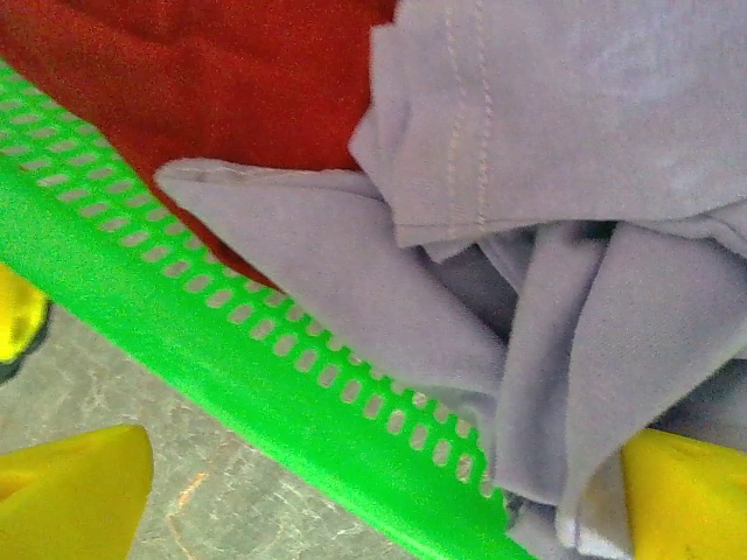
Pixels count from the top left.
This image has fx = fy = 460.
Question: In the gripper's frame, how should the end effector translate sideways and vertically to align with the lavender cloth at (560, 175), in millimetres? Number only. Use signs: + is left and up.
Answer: (-36, 51)

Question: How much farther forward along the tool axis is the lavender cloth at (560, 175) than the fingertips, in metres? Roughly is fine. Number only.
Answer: 0.02

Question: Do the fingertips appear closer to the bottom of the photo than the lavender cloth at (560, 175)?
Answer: yes

